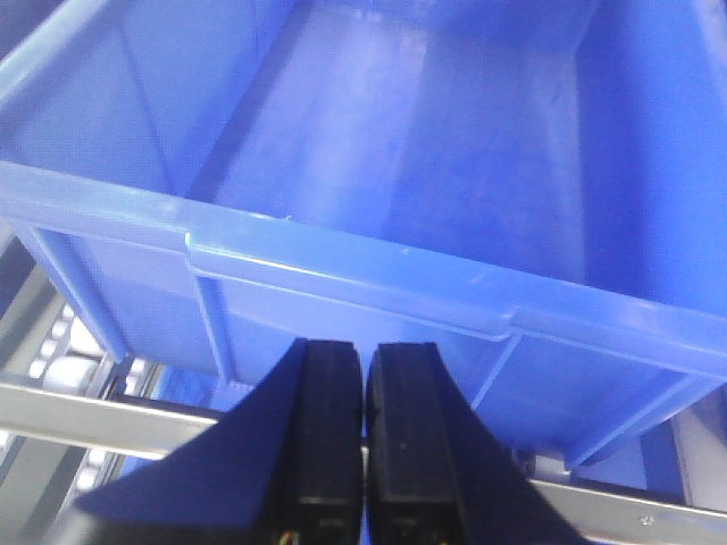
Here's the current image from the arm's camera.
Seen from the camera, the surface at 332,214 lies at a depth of 44.0cm.
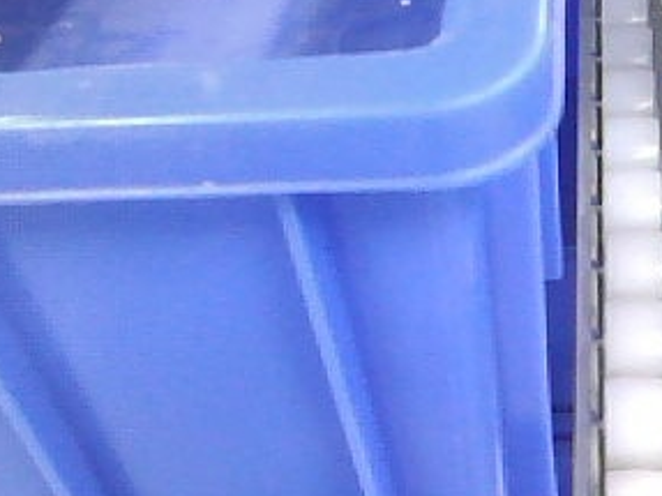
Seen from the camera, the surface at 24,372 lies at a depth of 23.4cm.
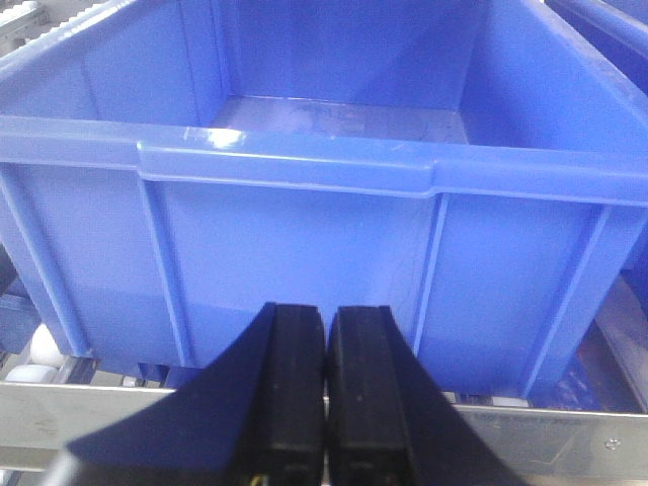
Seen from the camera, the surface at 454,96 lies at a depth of 64.6cm.
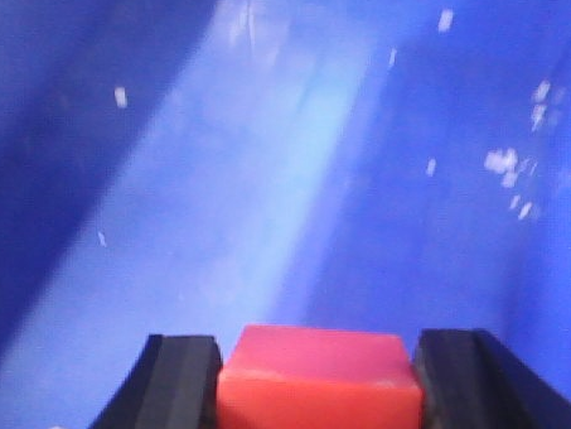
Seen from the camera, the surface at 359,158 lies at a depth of 39.4cm.
